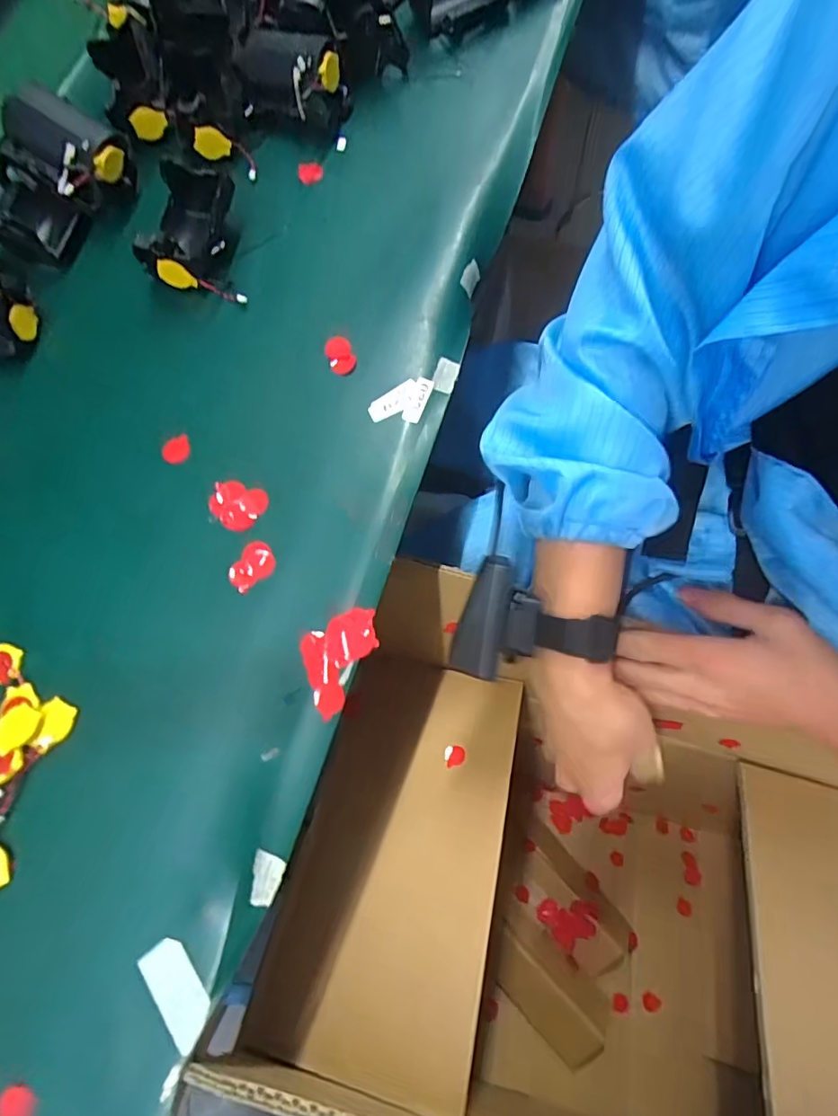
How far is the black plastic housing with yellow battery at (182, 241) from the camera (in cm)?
34.8
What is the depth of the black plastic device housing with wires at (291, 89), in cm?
38.0
